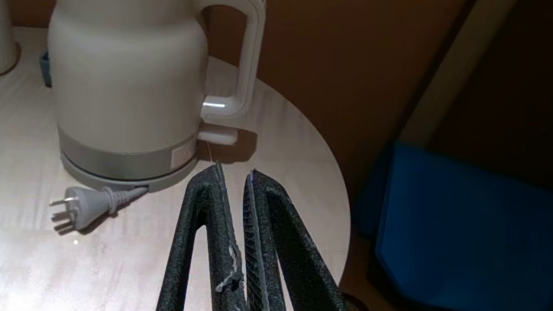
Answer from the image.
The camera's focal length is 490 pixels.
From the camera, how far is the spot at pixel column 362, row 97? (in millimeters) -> 803mm.
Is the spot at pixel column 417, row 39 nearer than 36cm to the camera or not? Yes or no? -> No.
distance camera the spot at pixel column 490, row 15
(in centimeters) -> 65.6cm.
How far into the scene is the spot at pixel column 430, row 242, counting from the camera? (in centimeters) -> 74.5cm.
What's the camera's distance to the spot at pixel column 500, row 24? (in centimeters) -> 66.0cm.
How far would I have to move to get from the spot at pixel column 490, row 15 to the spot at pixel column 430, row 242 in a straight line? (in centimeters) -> 30.8cm.
